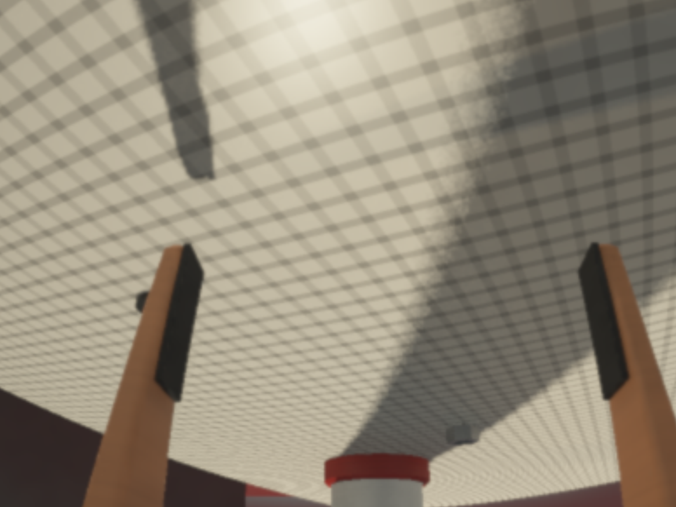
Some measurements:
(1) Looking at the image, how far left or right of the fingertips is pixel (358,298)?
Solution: Left: 13 mm
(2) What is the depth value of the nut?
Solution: Roughly 345 mm
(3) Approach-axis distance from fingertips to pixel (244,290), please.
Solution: Roughly 23 mm
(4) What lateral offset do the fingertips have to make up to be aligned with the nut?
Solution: Right: 41 mm
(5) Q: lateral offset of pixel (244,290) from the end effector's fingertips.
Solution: Left: 53 mm
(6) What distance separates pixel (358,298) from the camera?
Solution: Roughly 201 mm
